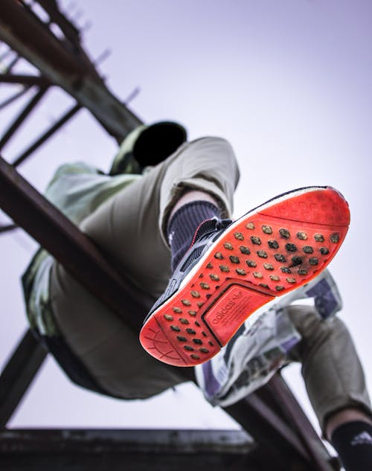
In camera coordinates, the dark sock at [187, 226] has a depth of 0.89 m.
The distance from the camera to the khaki pants at [151, 276] is 1.17 m.
Looking through the camera, the sneaker at [242, 271] is about 0.83 m away.
The vector from the dark sock at [187, 226] to the diagonal metal bar at [47, 135] has a length of 1.26 m.
Of the diagonal metal bar at [47, 135] and the surface at [25, 36], the camera is farther from the diagonal metal bar at [47, 135].
Of the surface at [178, 209] and the surface at [126, 334], the lower depth value goes to the surface at [178, 209].
The camera is separated from the surface at [85, 375] by 1.30 m.
